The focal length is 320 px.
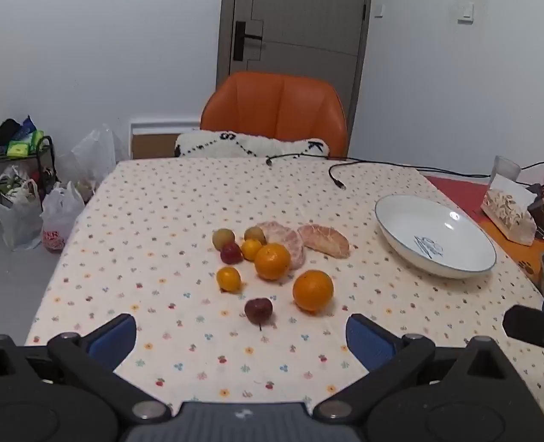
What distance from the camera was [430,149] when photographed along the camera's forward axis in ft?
4.29

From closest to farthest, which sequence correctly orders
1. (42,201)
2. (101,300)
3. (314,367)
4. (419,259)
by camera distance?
(314,367), (101,300), (419,259), (42,201)

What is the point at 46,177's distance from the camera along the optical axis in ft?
4.82

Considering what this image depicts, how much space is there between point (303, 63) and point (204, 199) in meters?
1.54

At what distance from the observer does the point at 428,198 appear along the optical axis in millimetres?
623

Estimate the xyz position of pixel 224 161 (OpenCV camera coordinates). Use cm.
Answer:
(-9.4, -12.0, 63.5)

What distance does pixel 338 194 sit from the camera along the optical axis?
0.57 meters

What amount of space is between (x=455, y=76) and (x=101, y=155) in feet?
5.59

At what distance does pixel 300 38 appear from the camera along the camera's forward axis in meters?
1.62

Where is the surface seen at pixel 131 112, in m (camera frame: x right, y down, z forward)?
(-0.782, -0.628, 1.615)

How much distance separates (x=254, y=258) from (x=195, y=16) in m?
1.64

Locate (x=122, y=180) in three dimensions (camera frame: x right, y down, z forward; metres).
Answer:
(-0.262, -0.074, 0.516)

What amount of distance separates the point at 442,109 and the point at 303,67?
86.5 centimetres

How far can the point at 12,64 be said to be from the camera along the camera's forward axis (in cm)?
121.8

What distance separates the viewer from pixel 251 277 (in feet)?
1.13

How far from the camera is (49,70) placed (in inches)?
52.51

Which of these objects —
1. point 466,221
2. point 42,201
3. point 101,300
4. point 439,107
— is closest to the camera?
point 101,300

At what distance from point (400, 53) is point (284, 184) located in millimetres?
1342

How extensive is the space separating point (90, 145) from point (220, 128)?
2.816 ft

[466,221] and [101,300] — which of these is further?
[466,221]

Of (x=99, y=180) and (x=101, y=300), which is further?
(x=99, y=180)

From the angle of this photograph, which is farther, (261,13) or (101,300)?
(261,13)

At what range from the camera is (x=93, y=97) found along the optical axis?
4.923 ft
